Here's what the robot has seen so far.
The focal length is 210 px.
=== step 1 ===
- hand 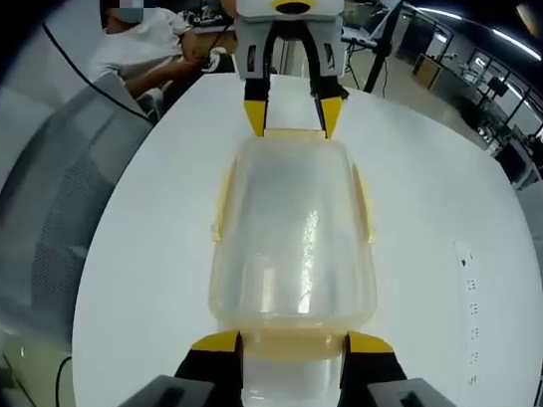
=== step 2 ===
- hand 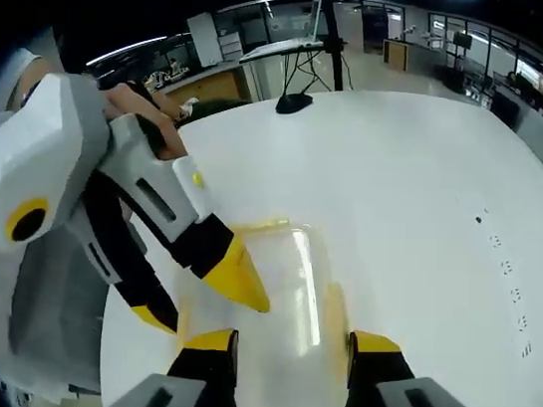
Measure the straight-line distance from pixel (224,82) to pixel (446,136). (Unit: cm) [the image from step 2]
157.0 cm

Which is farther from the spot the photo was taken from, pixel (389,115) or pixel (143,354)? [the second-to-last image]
pixel (389,115)

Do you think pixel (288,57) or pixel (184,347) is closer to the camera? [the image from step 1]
pixel (184,347)

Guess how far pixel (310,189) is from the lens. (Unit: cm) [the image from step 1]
22.3 cm

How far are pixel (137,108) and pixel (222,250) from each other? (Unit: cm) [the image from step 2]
9.8 cm

